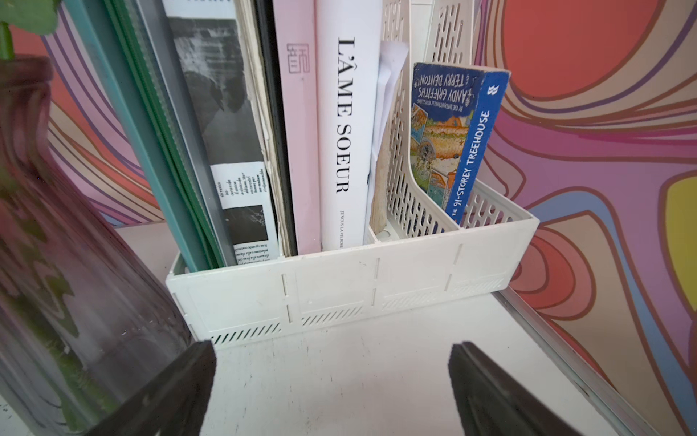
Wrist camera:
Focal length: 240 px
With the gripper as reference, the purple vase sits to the left.
